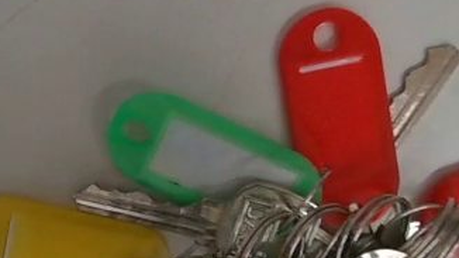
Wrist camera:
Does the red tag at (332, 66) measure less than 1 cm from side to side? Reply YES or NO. NO.
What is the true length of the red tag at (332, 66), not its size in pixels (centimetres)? 4.3 cm.
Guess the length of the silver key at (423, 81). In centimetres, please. 2.1 cm.
